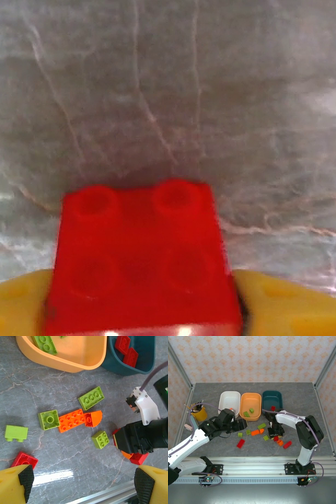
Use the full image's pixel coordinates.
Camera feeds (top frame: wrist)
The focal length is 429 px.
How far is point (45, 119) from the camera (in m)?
0.081
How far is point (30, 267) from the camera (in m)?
0.107
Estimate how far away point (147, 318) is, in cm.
7.0
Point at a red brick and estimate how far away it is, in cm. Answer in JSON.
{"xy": [140, 285], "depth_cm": 7.3}
